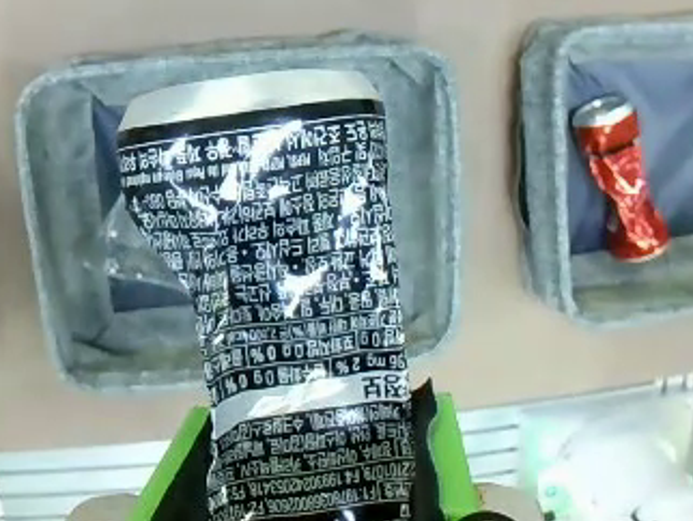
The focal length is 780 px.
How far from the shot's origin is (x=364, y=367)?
14.3cm

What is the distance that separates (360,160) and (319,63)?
16.38 inches

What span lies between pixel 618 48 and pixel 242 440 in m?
0.529

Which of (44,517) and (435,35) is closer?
(435,35)

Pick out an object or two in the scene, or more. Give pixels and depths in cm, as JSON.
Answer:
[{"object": "can", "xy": [272, 356], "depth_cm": 13.9}]

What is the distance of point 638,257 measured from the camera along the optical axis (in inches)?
23.59

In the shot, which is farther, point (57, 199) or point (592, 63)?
point (592, 63)

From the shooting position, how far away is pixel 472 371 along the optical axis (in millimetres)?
653

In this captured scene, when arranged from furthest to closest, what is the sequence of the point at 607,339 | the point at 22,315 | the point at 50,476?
the point at 50,476, the point at 607,339, the point at 22,315

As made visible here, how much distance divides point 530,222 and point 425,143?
0.109 metres

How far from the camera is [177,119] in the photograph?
0.129 m

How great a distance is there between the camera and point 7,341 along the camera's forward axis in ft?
1.858

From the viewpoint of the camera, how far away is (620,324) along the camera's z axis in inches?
22.36

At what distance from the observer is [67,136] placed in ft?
1.702

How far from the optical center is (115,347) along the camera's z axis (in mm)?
568

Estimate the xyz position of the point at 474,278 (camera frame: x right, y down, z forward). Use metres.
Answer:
(0.105, 0.015, 0.629)

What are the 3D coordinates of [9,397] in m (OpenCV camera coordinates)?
(-0.269, 0.112, 0.580)

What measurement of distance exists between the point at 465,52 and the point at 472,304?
0.666ft
